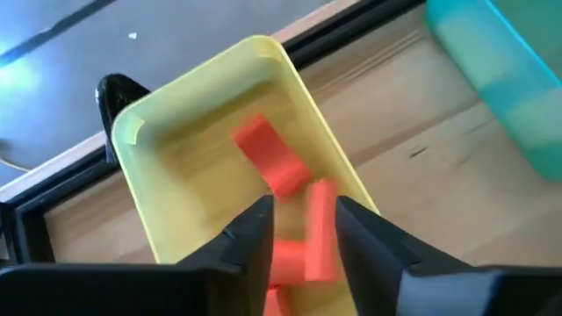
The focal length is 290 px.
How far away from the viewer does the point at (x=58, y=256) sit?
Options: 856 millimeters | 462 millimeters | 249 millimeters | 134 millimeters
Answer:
249 millimeters
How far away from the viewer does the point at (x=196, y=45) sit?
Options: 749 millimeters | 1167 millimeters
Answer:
1167 millimeters
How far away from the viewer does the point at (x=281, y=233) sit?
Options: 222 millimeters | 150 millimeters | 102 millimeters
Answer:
222 millimeters
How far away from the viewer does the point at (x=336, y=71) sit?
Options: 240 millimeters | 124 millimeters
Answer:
240 millimeters
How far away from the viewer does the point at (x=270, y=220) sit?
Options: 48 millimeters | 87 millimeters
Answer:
87 millimeters
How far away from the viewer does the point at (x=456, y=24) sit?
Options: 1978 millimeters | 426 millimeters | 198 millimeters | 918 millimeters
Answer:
198 millimeters
